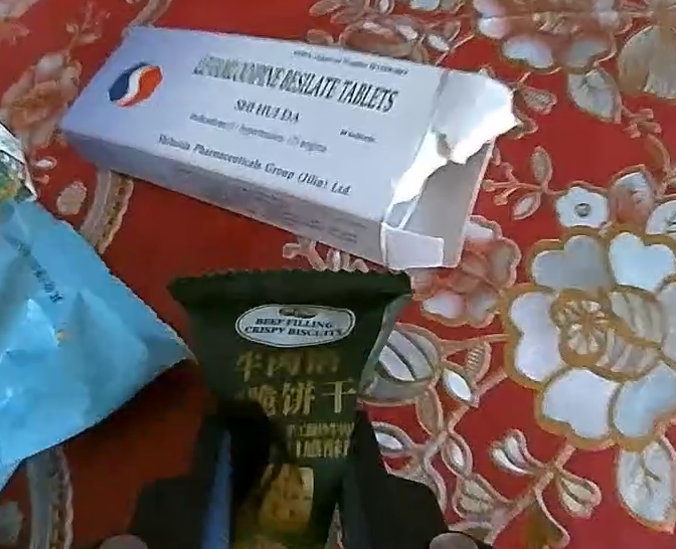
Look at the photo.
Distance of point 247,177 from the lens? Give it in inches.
It's about 5.9 in away.
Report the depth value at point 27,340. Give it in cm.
I'd estimate 13.4 cm.
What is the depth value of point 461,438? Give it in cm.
Maybe 13.0 cm.
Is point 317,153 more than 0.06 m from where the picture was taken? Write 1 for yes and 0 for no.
1
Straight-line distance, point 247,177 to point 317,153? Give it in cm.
Somewhere around 1.8 cm.
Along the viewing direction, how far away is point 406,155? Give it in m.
0.142 m, roughly.
